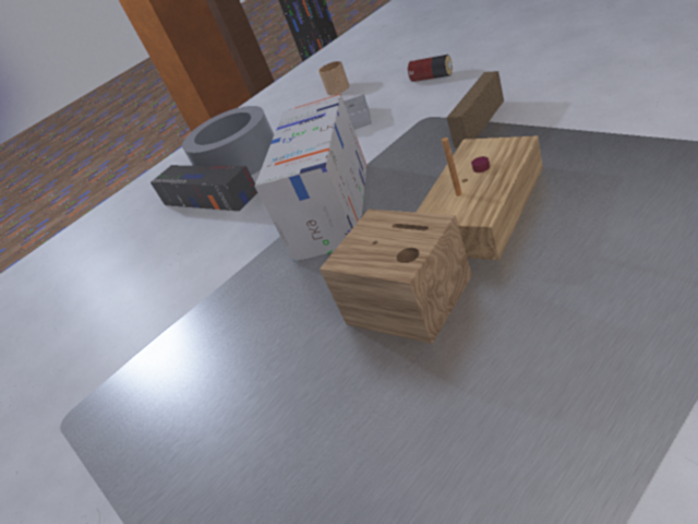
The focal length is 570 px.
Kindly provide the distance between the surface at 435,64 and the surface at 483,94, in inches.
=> 6
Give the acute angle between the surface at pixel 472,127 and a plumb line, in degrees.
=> 0
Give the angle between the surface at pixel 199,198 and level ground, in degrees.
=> 90
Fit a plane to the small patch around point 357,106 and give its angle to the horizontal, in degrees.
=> 1
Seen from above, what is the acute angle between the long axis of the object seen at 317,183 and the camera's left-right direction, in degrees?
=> 86
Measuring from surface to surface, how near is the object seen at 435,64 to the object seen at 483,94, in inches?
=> 4
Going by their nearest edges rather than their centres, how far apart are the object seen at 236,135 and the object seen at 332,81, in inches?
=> 5
